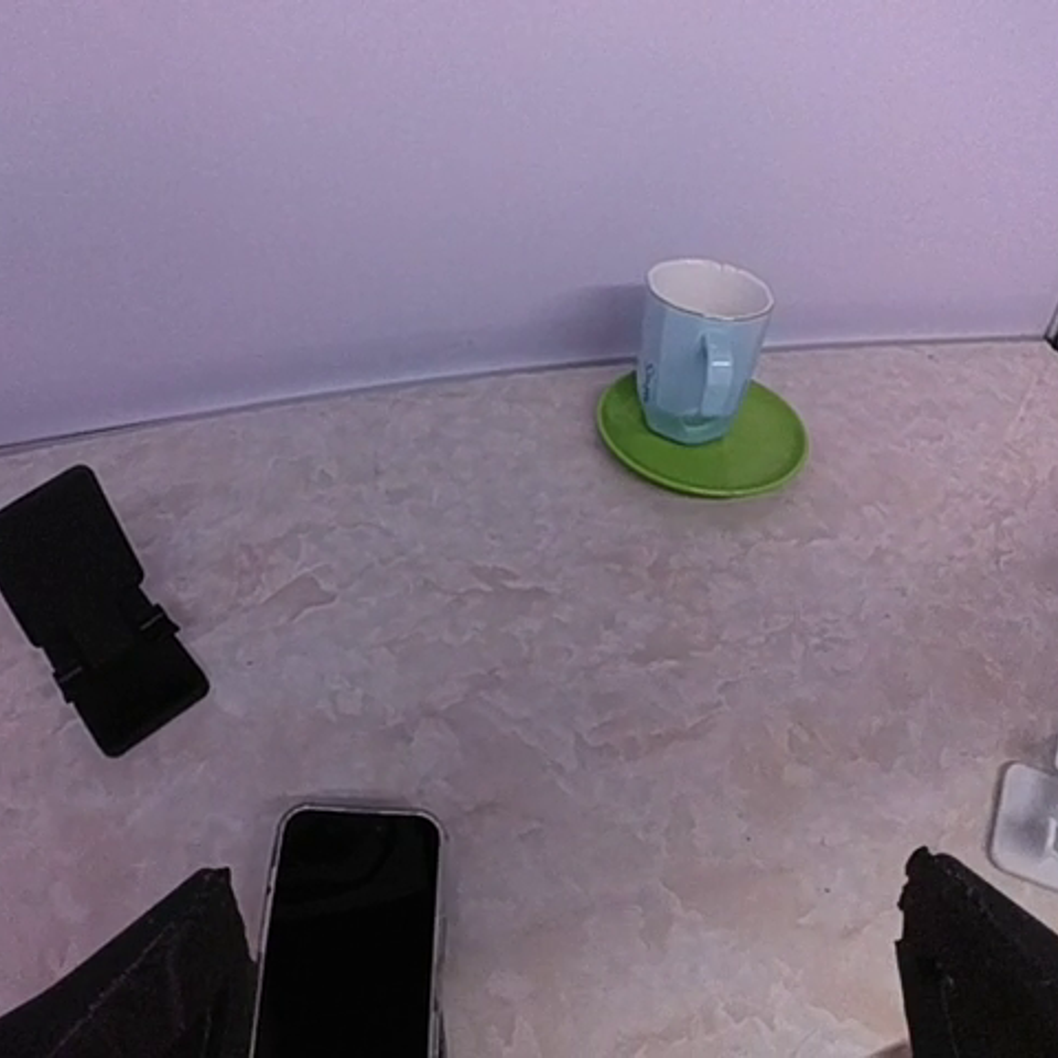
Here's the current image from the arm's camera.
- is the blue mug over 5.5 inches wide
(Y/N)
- N
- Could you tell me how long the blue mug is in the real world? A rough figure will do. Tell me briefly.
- 5 inches end to end.
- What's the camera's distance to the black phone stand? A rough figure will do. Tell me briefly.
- About 12 inches from the camera.
